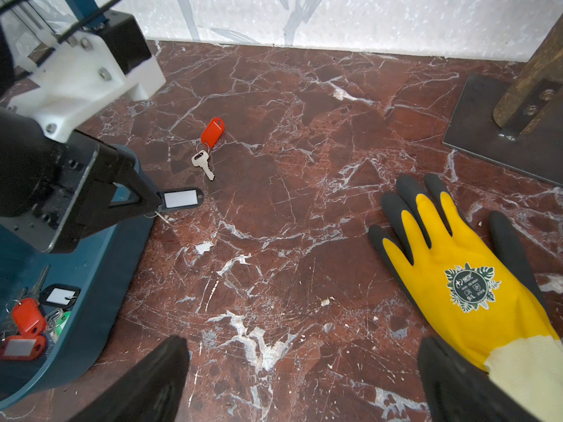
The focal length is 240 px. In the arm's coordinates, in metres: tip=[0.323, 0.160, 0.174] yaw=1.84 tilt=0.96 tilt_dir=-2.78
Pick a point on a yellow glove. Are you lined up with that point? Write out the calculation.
Yellow glove: pixel (466, 281)
Going straight down, the gripper lands at: (323, 347)
Error right in the image ≈ 0.138 m
Error up in the image ≈ 0.052 m
Image right, in the arm's axes = (cos(yaw), sin(yaw)) = (cos(1.84), sin(1.84)) = (-0.266, 0.964)
Image up, in the arm's axes = (-sin(yaw), cos(yaw)) = (-0.964, -0.266)
Move = error right × image right + error up × image up = 0.138 × (-0.266, 0.964) + 0.052 × (-0.964, -0.266) = (-0.087, 0.119) m
Target = tip + move = (0.323, 0.160) + (-0.087, 0.119) = (0.236, 0.279) m
Length of the move = √((-0.087)² + 0.119²) = 0.147 m
Lined up (within 0.02 m)? 0.147 ≥ 0.02, so no
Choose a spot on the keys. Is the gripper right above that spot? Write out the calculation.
Keys: pixel (26, 323)
Going straight down, the gripper lands at: (323, 347)
Error right in the image ≈ -0.327 m
Error up in the image ≈ 0.018 m
Image right, in the arm's axes = (cos(yaw), sin(yaw)) = (cos(1.84), sin(1.84)) = (-0.266, 0.964)
Image up, in the arm's axes = (-sin(yaw), cos(yaw)) = (-0.964, -0.266)
Move = error right × image right + error up × image up = -0.327 × (-0.266, 0.964) + 0.018 × (-0.964, -0.266) = (0.070, -0.320) m
Target = tip + move = (0.323, 0.160) + (0.070, -0.320) = (0.393, -0.160) m
Length of the move = √(0.070² + (-0.320)²) = 0.328 m
Lined up (within 0.02 m)? 0.328 ≥ 0.02, so no
